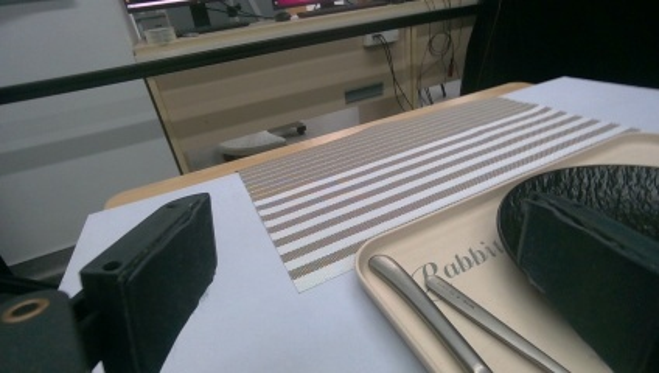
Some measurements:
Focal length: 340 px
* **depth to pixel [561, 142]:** 0.400m
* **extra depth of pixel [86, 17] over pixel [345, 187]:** 0.703m
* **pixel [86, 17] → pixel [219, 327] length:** 1.277m
